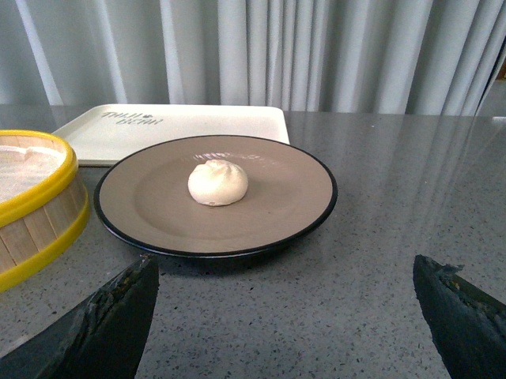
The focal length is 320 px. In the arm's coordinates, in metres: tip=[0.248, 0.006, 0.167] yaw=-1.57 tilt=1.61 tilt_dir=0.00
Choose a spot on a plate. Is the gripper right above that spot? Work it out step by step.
Plate: pixel (285, 198)
Going straight down, the gripper lands: below the image
Error right in the image ≈ 0.022 m
Error up in the image ≈ 0.198 m
Image right, in the arm's axes = (cos(yaw), sin(yaw)) = (cos(-1.57), sin(-1.57)) = (0.001, -1.000)
Image up, in the arm's axes = (-sin(yaw), cos(yaw)) = (1.000, 0.001)
Move = error right × image right + error up × image up = 0.022 × (0.001, -1.000) + 0.198 × (1.000, 0.001) = (0.198, -0.022) m
New position = tip + move = (0.248, 0.006) + (0.198, -0.022) = (0.446, -0.016) m
Distance to move = √(0.198² + (-0.022)²) = 0.199 m
Lined up (within 0.02 m)? 0.199 ≥ 0.02, so no
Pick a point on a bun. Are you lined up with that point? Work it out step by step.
Bun: pixel (217, 181)
Going straight down, the gripper lands: below the image
Error right in the image ≈ -0.042 m
Error up in the image ≈ 0.186 m
Image right, in the arm's axes = (cos(yaw), sin(yaw)) = (cos(-1.57), sin(-1.57)) = (0.001, -1.000)
Image up, in the arm's axes = (-sin(yaw), cos(yaw)) = (1.000, 0.001)
Move = error right × image right + error up × image up = -0.042 × (0.001, -1.000) + 0.186 × (1.000, 0.001) = (0.186, 0.042) m
New position = tip + move = (0.248, 0.006) + (0.186, 0.042) = (0.434, 0.048) m
Distance to move = √(0.186² + 0.042²) = 0.191 m
Lined up (within 0.02 m)? 0.191 ≥ 0.02, so no
